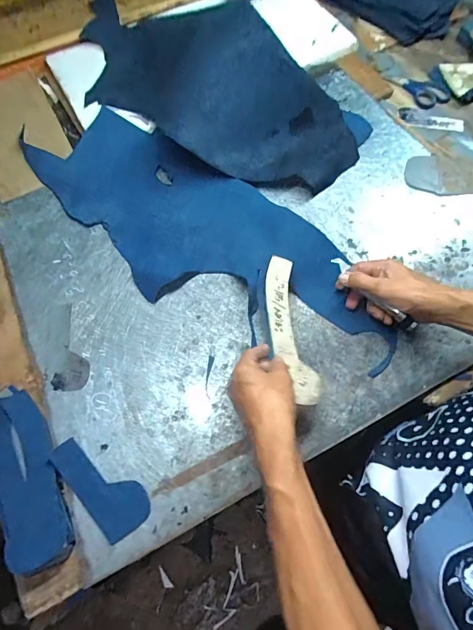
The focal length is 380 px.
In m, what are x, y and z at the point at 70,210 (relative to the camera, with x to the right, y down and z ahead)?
(-0.295, -0.186, 0.681)

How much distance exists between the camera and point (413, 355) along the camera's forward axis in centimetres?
52.9

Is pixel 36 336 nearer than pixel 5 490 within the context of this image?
No

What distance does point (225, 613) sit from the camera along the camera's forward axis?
3.771ft

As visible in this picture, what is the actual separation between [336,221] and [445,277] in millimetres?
188

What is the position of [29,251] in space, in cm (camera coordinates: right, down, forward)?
(-34.8, -10.7, 64.7)

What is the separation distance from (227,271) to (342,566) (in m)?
0.41

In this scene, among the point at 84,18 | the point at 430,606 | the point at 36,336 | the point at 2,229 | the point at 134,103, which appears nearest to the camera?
the point at 430,606

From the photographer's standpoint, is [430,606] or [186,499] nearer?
[430,606]

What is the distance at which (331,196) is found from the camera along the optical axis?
0.66 meters

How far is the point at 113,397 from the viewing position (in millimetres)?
529

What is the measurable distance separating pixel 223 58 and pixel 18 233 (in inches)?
17.50

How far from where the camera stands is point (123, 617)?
1.16 metres

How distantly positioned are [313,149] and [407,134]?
19.9 cm

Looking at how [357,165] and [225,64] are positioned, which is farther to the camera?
[357,165]

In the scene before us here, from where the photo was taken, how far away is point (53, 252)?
25.43 inches

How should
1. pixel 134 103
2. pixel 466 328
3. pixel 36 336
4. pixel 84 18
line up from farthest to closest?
pixel 84 18 → pixel 134 103 → pixel 36 336 → pixel 466 328

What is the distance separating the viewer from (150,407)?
52.2 centimetres

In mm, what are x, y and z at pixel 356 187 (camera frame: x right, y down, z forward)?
(209, -223, 672)

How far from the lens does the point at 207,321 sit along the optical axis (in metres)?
0.57

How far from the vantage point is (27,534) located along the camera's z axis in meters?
0.44

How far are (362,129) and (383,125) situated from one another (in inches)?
1.71

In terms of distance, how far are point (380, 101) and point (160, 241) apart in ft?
1.73
